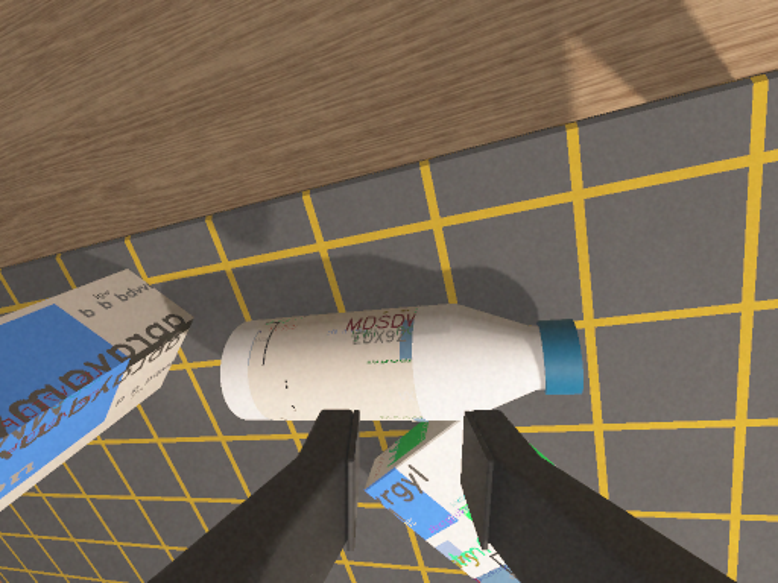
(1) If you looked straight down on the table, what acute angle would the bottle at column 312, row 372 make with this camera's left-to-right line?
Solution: 11°
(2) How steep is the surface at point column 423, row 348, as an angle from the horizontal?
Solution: 44°
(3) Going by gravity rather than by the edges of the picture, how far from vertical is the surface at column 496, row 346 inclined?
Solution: 40°
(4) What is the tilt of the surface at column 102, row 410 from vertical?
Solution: 0°
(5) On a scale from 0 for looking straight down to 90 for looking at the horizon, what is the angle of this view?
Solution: 26°
